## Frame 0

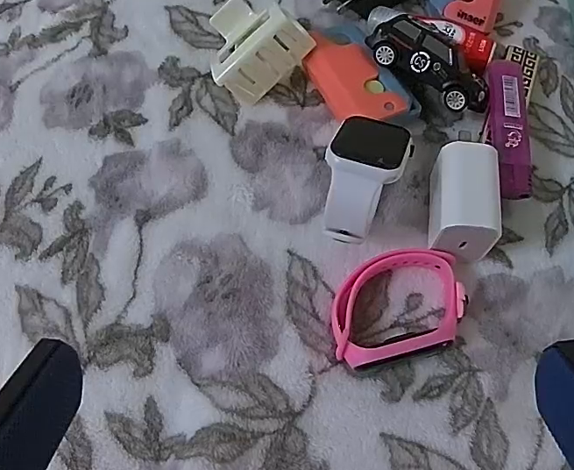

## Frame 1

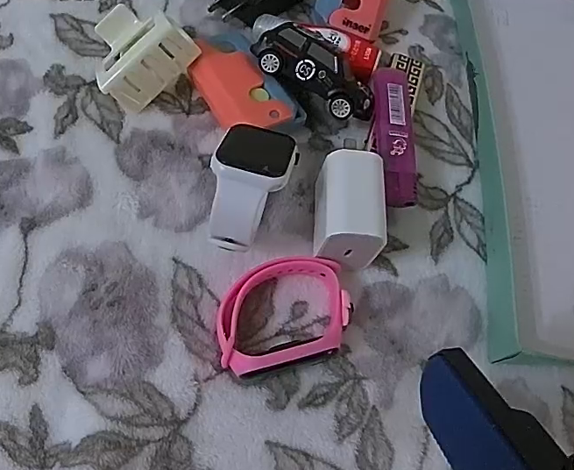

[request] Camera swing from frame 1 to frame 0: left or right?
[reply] left
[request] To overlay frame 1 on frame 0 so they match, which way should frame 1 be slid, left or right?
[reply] right
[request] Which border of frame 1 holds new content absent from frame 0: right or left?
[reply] right
